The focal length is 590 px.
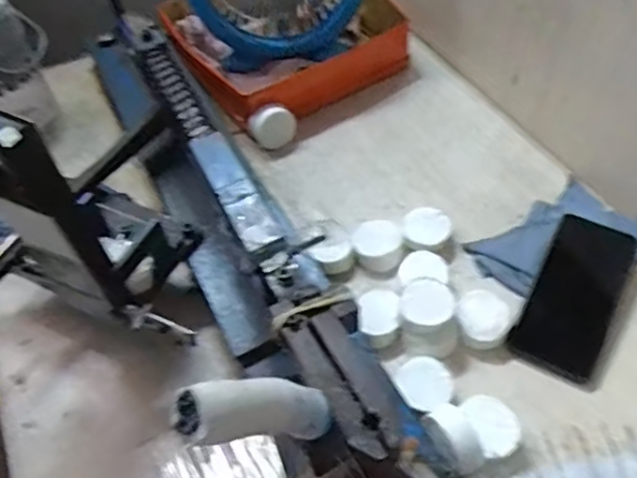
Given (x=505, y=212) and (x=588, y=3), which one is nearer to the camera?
(x=588, y=3)

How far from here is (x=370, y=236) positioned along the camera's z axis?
599 millimetres

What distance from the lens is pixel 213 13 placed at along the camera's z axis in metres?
0.740

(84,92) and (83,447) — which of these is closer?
(83,447)

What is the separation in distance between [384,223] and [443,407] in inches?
7.94

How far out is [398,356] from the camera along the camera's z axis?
0.530 metres

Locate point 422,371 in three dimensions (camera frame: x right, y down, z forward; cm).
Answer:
(8.9, 11.2, 50.4)

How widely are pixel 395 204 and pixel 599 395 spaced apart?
0.893ft

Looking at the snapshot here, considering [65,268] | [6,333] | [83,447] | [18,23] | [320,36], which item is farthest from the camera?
[320,36]

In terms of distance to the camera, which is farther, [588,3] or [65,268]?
[588,3]

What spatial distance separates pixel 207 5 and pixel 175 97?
0.901 feet

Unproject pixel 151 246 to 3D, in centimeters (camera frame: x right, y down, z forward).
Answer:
(-14.0, 0.6, 51.0)

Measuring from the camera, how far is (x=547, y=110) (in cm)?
66.2

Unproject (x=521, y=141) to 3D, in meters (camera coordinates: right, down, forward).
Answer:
(0.239, -0.114, 0.686)

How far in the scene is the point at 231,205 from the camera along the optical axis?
0.439m

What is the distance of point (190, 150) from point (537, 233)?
0.351 m

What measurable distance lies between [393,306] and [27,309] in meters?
0.359

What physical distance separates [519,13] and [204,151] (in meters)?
0.388

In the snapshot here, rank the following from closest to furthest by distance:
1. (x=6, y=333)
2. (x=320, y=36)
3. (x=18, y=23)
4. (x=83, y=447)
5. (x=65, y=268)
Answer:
1. (x=65, y=268)
2. (x=83, y=447)
3. (x=6, y=333)
4. (x=18, y=23)
5. (x=320, y=36)

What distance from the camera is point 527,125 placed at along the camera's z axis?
2.285 ft

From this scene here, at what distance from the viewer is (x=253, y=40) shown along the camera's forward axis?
0.750 m

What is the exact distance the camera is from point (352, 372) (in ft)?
1.172

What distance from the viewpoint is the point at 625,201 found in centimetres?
60.5
